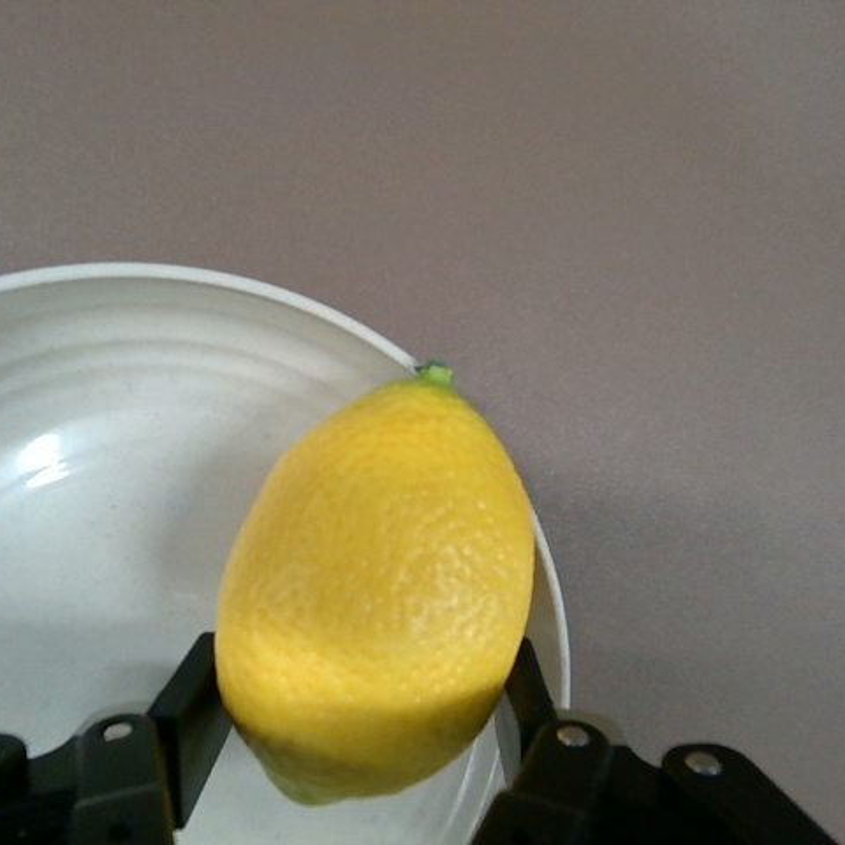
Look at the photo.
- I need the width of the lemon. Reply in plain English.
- Around 0.069 meters across.
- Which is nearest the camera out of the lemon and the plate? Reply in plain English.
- The lemon is closer to the camera.
